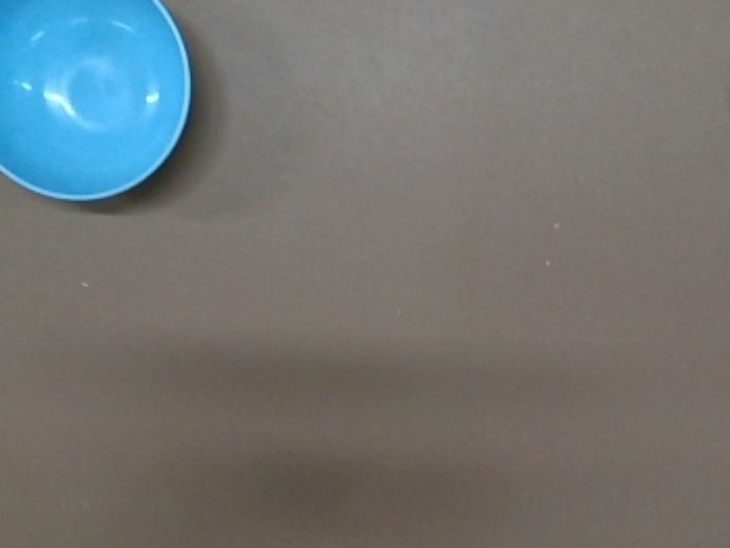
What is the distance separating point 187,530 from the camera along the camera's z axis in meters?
0.550

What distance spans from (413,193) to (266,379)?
156 mm

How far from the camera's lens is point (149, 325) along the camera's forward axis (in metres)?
0.535

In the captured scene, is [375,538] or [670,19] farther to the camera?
[375,538]

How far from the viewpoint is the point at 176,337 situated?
536 mm

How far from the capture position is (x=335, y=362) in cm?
53.6

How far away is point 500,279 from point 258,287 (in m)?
0.158

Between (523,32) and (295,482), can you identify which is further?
(295,482)

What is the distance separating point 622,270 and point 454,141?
5.43 inches

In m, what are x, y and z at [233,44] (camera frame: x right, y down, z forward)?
(-0.082, -0.142, 0.515)

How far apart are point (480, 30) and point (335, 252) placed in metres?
0.165

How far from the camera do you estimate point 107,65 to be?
507 millimetres

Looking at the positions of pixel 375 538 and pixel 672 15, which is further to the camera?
pixel 375 538

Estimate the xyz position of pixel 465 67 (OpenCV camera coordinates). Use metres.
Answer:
(0.063, -0.128, 0.515)

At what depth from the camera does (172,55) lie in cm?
48.3

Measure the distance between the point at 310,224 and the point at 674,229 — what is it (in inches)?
9.28

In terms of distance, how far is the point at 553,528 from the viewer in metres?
0.547

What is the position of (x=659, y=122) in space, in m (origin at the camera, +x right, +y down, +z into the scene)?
(0.187, -0.096, 0.517)

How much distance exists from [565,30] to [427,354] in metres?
0.222

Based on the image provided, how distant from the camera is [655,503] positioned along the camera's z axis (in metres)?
0.544

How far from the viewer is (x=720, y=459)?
1.773ft
